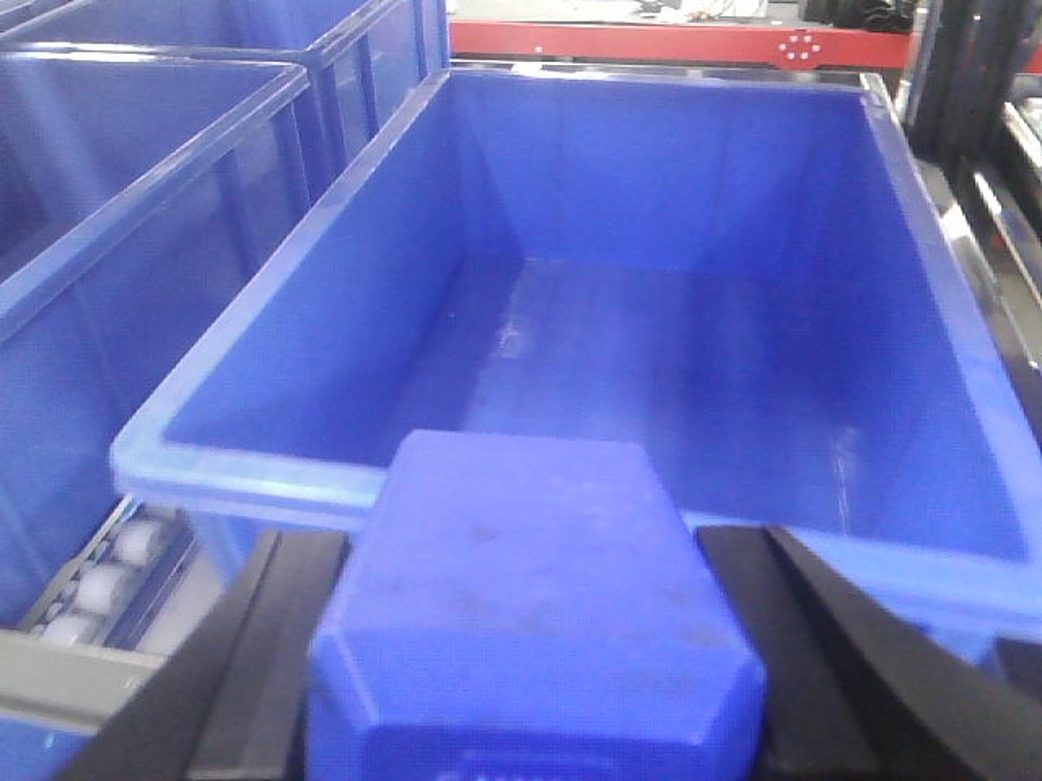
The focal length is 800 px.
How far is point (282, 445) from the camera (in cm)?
42.3
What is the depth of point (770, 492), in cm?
51.0
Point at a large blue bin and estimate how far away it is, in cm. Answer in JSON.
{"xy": [704, 272], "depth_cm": 71.8}
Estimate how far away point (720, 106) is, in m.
0.638
